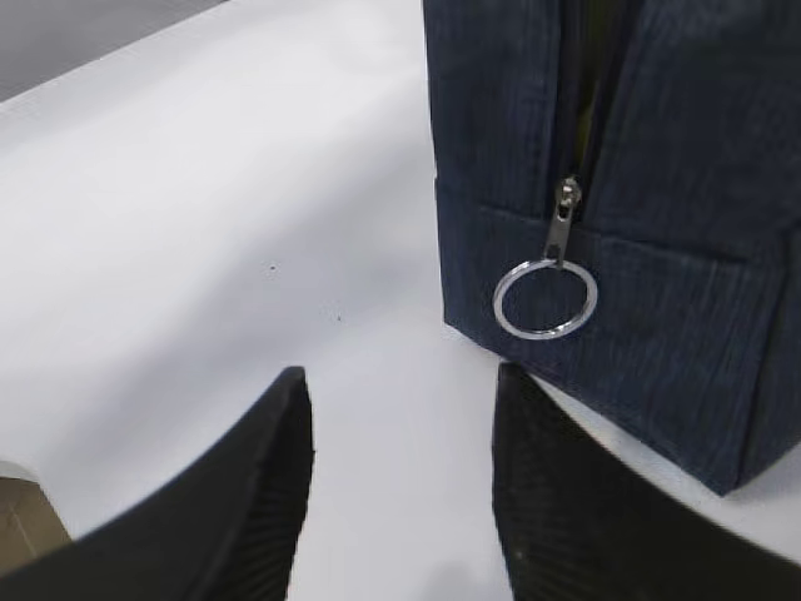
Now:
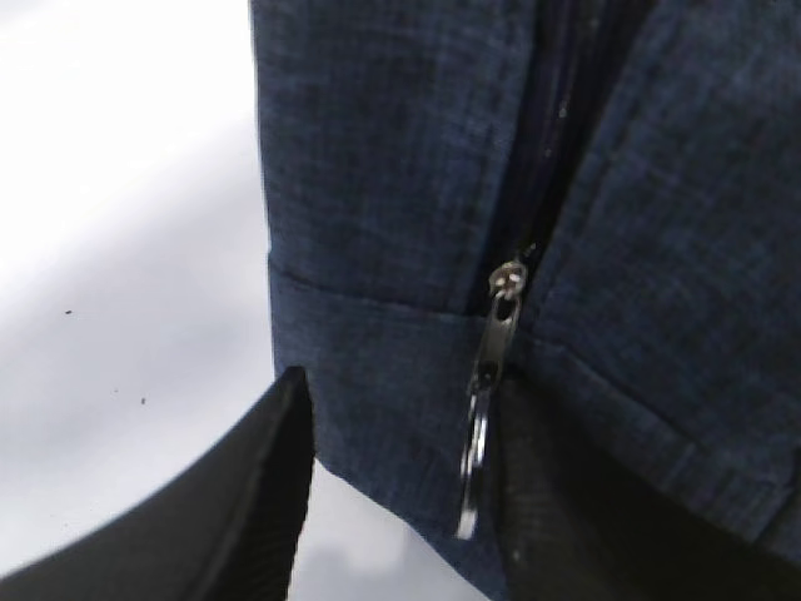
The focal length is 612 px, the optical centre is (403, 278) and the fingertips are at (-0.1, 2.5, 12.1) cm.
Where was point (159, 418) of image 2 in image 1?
[350, 328]
